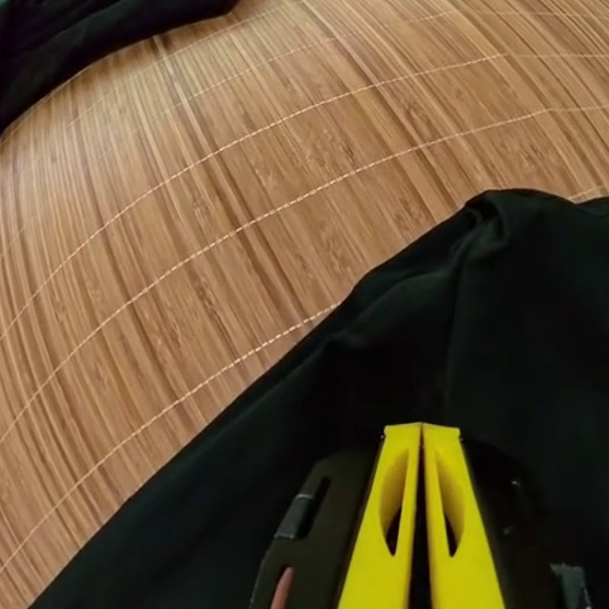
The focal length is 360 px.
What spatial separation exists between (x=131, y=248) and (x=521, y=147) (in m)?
0.233

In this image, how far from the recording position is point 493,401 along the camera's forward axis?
0.150m

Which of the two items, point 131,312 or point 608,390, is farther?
point 131,312

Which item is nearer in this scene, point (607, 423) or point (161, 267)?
point (607, 423)

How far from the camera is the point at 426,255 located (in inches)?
6.87

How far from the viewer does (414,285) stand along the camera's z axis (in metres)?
0.170

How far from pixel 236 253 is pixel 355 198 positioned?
2.66 inches

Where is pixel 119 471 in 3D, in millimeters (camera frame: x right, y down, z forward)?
(-110, 81, 179)

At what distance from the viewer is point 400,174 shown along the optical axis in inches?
7.70

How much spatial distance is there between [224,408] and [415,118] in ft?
0.637

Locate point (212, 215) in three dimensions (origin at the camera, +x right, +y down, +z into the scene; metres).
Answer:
(-0.052, -0.050, 0.203)

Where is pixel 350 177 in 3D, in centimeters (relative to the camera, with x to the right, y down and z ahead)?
(2.1, -7.0, 19.8)

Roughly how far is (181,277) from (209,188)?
53 millimetres

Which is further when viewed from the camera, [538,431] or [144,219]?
[144,219]

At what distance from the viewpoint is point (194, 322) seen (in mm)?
189

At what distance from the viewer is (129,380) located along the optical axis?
0.617 ft

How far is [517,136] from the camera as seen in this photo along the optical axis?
19.4cm

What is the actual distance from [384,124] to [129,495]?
0.251m

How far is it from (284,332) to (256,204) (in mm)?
73

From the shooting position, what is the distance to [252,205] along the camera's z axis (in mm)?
201

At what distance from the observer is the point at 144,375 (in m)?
0.187
